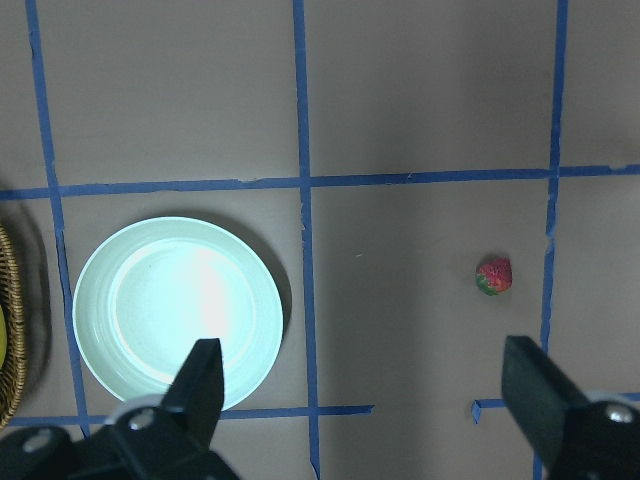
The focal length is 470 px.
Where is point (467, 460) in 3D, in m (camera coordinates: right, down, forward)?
(0.149, 0.238, 0.499)

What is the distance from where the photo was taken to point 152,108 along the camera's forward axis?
42.9cm

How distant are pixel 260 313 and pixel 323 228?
0.103 m

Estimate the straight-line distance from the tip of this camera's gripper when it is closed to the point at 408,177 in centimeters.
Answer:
30.9

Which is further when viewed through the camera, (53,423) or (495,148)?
(53,423)

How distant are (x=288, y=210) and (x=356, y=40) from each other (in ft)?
0.547

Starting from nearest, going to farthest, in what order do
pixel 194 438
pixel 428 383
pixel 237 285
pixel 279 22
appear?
pixel 194 438, pixel 279 22, pixel 237 285, pixel 428 383

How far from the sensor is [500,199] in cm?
45.1

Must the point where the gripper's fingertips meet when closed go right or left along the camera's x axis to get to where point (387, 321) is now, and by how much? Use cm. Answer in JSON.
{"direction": "right", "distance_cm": 4.8}

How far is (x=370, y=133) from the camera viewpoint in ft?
1.435

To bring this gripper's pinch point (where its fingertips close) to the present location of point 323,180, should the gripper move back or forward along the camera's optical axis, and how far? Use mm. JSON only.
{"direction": "forward", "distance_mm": 285}

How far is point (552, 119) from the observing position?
439mm

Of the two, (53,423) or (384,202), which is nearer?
(384,202)

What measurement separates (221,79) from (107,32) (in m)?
0.108

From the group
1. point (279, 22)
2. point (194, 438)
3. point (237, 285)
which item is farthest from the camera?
point (237, 285)

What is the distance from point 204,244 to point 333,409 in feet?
0.706

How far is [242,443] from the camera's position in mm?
490

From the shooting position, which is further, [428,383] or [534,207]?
[428,383]

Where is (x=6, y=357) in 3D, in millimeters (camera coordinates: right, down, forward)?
(-311, 116, 450)

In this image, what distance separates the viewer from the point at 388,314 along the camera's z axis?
46.9 cm

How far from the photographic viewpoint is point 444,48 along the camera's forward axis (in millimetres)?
425

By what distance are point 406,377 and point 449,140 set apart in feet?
0.791

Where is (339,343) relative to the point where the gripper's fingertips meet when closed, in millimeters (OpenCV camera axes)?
(0, 68, 314)

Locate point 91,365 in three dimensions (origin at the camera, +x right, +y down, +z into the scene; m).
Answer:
(-0.225, 0.121, 0.444)

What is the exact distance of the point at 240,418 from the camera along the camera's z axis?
1.592 ft

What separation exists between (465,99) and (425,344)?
24.2 cm

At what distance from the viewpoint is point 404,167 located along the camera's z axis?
17.46 inches
